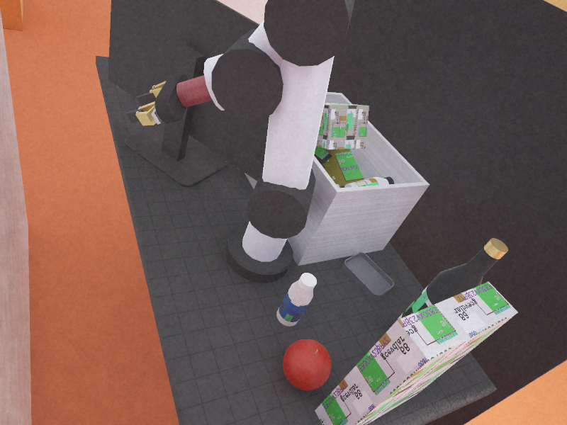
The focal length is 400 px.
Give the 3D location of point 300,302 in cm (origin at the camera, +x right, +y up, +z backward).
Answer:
(3.1, -16.1, -71.5)

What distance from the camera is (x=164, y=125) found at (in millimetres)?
1094

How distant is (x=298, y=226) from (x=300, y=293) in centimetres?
11.9

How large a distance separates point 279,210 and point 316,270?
24.9 cm

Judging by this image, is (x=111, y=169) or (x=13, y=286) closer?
(x=13, y=286)

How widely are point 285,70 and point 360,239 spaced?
473 mm

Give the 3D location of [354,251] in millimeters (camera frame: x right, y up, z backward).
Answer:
(168, -92, -956)

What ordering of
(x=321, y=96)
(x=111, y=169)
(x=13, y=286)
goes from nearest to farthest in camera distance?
1. (x=321, y=96)
2. (x=13, y=286)
3. (x=111, y=169)

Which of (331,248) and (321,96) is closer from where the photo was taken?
(321,96)

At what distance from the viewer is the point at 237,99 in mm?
607

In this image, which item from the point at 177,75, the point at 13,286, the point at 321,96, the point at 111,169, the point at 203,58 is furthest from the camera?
the point at 111,169

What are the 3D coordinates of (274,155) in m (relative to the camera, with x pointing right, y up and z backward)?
(-0.015, 0.094, -0.661)

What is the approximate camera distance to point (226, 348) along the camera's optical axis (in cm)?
69.3

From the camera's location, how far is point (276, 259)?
0.831m

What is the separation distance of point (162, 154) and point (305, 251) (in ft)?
1.449

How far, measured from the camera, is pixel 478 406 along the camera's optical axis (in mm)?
1049

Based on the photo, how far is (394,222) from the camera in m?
0.939

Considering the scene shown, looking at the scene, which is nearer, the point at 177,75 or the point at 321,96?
the point at 321,96

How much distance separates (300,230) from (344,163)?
1.060 ft

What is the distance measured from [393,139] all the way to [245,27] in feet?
2.119

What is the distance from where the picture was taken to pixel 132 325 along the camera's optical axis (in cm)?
147.6

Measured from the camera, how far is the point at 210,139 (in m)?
0.947

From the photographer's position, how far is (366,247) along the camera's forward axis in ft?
3.189
